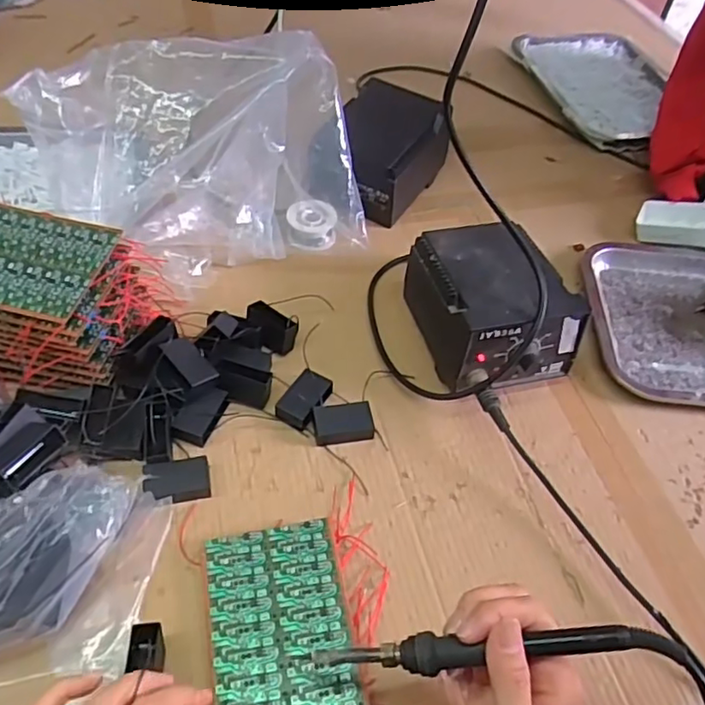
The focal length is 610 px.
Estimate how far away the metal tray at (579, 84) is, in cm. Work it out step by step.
Edges: (527, 34), (634, 148)
Real span parallel to the image plane: about 23.9 cm
Span in pixels = sqrt((634 - 527)^2 + (148 - 34)^2) = 156 px
Distance from the camera = focal length * real span / span in pixels = 610 * 23.9 / 156 = 93.5 cm
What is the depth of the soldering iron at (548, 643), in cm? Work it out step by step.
Edges: (291, 656), (680, 646)
Real span parallel to the image plane: about 21.4 cm
Span in pixels = sqrt((680 - 291)^2 + (656 - 646)^2) = 389 px
Distance from the camera = focal length * real span / span in pixels = 610 * 21.4 / 389 = 33.6 cm
